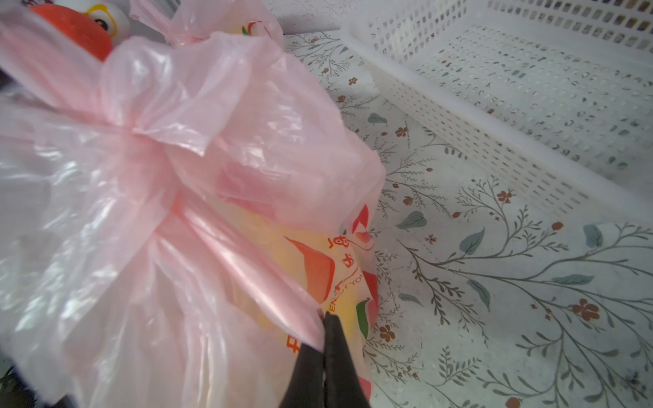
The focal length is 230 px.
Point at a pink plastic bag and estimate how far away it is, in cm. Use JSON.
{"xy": [200, 17], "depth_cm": 35.1}
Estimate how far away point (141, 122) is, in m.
0.07
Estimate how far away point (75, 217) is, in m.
0.07
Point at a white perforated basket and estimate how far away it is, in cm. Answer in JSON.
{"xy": [524, 78], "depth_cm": 29.2}
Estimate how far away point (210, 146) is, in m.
0.08
